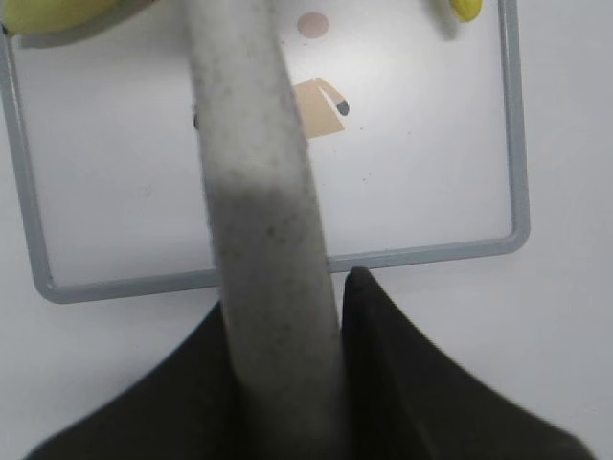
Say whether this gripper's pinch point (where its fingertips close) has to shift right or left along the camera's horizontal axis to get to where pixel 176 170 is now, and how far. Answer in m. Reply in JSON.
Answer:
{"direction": "left", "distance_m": 0.057}

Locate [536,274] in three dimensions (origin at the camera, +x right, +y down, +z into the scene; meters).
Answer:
(0.107, 0.029, 0.221)

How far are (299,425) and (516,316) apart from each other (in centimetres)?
17.9

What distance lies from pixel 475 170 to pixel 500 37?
0.184 feet

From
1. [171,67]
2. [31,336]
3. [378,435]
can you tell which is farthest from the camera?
[31,336]

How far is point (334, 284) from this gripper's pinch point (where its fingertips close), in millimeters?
100

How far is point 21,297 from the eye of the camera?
0.220 m

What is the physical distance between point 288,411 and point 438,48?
170mm

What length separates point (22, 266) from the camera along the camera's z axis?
0.713 ft

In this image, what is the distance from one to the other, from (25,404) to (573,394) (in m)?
0.265

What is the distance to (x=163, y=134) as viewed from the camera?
8.04 inches

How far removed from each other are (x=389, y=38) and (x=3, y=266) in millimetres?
201

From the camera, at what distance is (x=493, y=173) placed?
0.684 ft

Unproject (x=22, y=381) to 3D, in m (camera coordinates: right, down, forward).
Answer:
(-0.136, 0.081, 0.226)

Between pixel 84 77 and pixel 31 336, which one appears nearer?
pixel 84 77

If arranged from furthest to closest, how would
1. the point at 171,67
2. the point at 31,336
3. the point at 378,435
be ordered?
the point at 31,336 → the point at 171,67 → the point at 378,435

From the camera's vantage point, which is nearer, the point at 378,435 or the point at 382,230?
the point at 378,435

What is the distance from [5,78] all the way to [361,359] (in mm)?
198

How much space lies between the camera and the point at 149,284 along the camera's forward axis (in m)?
0.214

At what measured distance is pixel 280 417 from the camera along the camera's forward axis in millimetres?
77

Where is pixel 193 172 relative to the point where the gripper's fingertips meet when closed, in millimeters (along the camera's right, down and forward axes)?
(-49, -43, 86)

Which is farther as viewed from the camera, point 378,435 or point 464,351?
point 464,351

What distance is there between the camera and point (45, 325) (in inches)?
8.74

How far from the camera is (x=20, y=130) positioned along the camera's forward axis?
0.675 ft

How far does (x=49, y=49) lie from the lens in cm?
20.0

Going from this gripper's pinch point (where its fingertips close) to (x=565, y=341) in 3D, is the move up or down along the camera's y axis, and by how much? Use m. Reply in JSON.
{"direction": "down", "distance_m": 0.036}

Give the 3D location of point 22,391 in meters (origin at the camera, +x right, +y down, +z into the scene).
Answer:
(-0.137, 0.086, 0.227)
